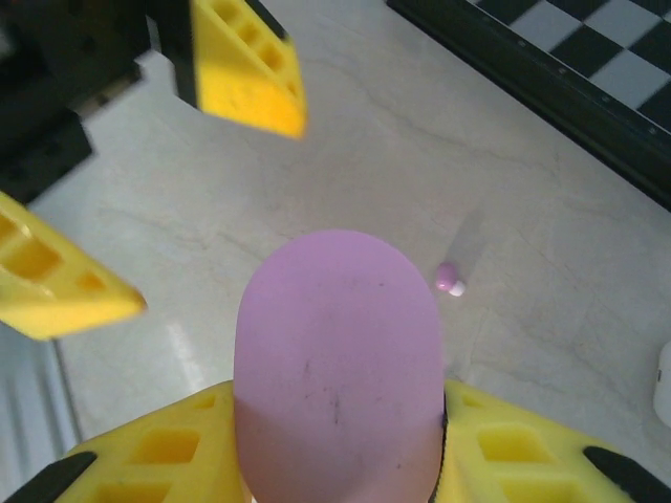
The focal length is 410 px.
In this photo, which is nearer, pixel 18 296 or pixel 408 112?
pixel 18 296

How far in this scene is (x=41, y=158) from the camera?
156 millimetres

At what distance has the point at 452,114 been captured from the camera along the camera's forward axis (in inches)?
14.50

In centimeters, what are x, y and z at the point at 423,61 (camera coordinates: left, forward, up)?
(-8.9, 39.3, 18.4)

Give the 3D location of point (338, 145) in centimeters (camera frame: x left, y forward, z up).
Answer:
(-0.7, 37.6, 9.9)

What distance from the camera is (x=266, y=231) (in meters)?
0.36

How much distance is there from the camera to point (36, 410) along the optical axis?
0.34 metres

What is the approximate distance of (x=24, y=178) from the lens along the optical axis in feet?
0.51

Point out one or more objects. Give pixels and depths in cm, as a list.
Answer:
- lilac pebble-shaped plastic case [336,356]: 7.6 cm

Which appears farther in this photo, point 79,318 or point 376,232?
point 376,232

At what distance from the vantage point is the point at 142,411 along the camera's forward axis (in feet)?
1.06

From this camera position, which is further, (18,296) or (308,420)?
(18,296)

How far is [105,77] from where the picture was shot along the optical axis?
16.4cm

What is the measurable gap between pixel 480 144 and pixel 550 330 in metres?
0.16

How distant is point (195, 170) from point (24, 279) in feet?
0.99

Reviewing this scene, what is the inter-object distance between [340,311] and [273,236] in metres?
0.28

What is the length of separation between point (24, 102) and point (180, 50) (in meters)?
0.06

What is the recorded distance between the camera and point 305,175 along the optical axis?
0.37m
